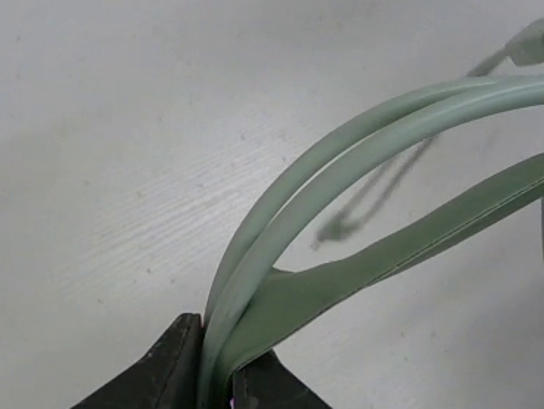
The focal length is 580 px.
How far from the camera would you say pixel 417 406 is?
1.514 feet

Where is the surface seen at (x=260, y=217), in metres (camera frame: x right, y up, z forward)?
(-0.003, -0.003, 0.129)

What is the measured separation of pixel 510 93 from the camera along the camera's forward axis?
0.13 m

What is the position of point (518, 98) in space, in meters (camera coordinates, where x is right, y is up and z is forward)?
(0.052, 0.022, 0.128)

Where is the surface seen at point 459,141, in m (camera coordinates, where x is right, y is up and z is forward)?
(0.173, 0.057, 0.548)

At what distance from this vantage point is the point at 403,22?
1.875 ft

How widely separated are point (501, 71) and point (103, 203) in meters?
0.40

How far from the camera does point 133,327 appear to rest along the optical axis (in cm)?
42.4

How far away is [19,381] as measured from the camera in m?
0.39

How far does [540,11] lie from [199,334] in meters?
0.62

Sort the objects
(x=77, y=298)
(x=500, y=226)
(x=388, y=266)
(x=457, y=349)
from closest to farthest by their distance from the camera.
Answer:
(x=388, y=266)
(x=77, y=298)
(x=457, y=349)
(x=500, y=226)

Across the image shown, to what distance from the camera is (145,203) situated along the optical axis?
17.91 inches

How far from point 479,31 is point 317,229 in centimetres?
27.4

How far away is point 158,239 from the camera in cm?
44.9

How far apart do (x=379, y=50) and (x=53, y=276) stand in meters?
0.35

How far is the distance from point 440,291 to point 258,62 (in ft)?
0.83

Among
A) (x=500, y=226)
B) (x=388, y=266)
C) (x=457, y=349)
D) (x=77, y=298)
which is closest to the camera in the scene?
(x=388, y=266)

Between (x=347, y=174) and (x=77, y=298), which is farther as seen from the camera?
(x=77, y=298)

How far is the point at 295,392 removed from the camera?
0.295 feet

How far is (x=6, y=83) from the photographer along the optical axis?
1.493ft

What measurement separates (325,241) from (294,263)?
1.34 inches

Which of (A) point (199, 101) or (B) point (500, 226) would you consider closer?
(A) point (199, 101)

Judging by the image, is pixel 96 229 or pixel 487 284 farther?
pixel 487 284
